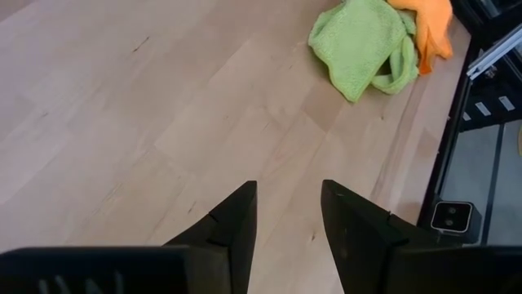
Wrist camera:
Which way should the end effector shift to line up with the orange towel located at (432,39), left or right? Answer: Right.
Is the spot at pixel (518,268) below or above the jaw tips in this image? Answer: Below.
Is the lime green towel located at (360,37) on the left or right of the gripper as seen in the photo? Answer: Right.
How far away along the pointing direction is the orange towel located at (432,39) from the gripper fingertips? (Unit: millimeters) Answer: About 319 millimeters.
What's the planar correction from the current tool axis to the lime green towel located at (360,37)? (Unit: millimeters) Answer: 116 millimeters right, 76 millimeters up.
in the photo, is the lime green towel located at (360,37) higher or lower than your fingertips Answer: Higher.
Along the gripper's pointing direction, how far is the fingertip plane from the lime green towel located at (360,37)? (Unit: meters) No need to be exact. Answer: About 0.28 meters.
